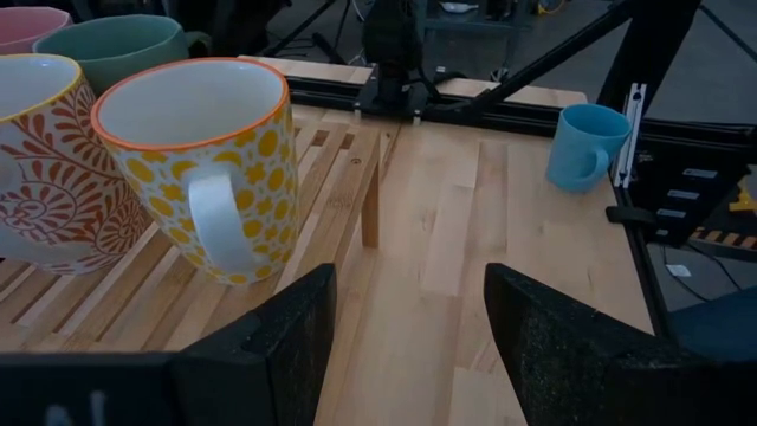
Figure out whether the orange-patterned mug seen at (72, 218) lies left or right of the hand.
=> Left
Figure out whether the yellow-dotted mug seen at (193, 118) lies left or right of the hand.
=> Left
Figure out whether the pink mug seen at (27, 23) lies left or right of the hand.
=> Left
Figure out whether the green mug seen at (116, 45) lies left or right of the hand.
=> Left
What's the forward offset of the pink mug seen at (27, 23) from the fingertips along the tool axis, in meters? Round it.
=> 0.22m
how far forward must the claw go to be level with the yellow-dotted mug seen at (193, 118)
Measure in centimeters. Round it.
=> 11cm
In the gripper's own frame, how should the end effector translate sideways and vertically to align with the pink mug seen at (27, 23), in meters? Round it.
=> Left by 0.27m, then up by 0.09m
